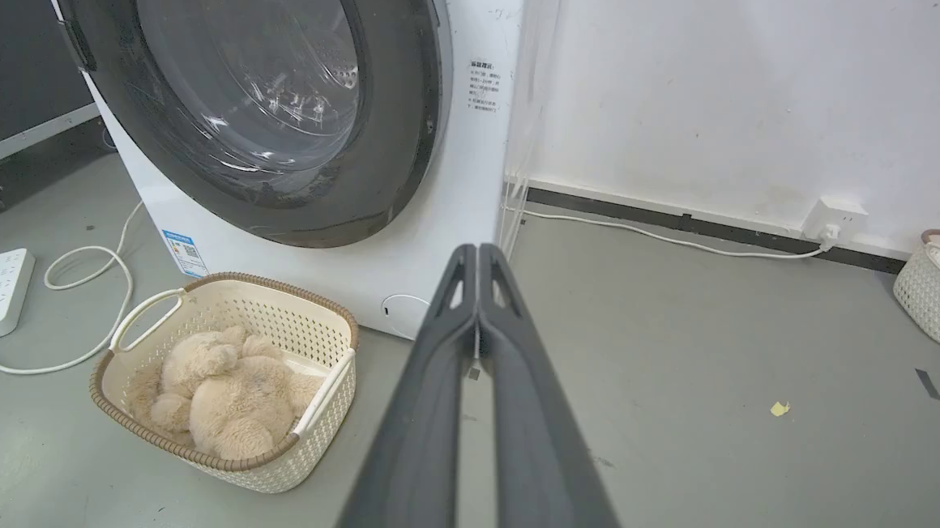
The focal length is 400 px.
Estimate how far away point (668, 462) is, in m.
0.565
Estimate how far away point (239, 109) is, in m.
0.543
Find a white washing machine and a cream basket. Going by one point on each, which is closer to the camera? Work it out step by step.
White washing machine: at (317, 75), depth: about 48.0 cm
Cream basket: at (309, 326), depth: about 60.7 cm
Compare the depths: 48.0 < 60.7
Closer: white washing machine
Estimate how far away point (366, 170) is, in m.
0.436
